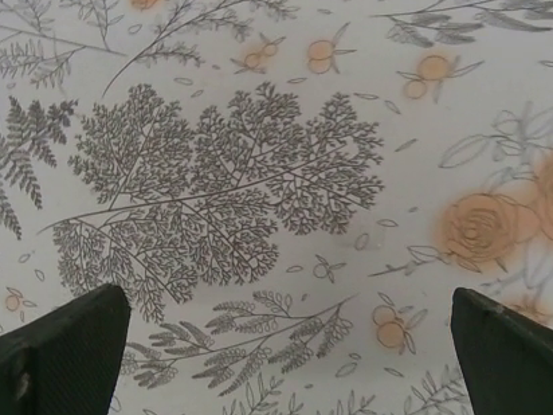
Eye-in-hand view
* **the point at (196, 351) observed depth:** 220 millimeters
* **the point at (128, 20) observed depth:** 257 millimeters
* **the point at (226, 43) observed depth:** 240 millimeters
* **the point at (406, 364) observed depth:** 197 millimeters
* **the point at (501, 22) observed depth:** 210 millimeters
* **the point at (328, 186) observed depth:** 217 millimeters
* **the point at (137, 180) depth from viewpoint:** 241 millimeters
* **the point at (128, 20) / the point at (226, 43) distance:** 54 millimeters
